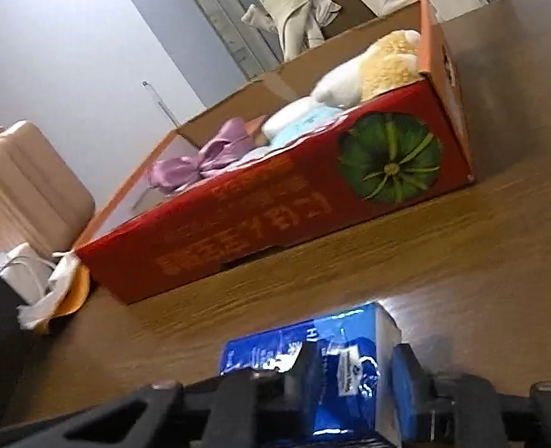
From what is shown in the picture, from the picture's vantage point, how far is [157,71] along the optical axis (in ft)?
9.237

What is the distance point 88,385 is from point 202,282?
0.134m

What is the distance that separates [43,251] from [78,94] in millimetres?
2715

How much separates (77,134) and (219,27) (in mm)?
1435

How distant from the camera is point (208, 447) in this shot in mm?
68

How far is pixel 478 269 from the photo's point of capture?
7.73 inches

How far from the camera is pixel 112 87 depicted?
9.611 ft

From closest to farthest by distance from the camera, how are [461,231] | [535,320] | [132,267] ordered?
[535,320] → [461,231] → [132,267]

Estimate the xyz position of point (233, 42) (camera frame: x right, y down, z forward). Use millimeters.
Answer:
(-397, -1530, 3721)

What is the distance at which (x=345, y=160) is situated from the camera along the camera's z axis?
0.253 metres

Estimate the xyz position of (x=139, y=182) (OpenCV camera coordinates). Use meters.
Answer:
(-0.146, -0.045, 0.480)

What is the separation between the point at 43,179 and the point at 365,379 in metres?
0.713

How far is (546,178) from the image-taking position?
0.696 ft

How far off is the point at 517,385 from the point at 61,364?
16.43 inches

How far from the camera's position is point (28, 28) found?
8.986 ft

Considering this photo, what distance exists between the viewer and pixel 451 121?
226 mm

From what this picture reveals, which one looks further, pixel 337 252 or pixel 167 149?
pixel 167 149

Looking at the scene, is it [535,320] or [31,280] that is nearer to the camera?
[535,320]

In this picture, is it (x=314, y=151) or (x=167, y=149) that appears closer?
(x=314, y=151)

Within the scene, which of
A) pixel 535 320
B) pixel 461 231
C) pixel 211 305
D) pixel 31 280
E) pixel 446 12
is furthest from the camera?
pixel 446 12

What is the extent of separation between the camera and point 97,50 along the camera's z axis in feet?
9.128

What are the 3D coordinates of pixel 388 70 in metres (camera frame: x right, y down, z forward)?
(0.081, -0.115, 0.322)

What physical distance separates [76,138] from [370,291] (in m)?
3.433
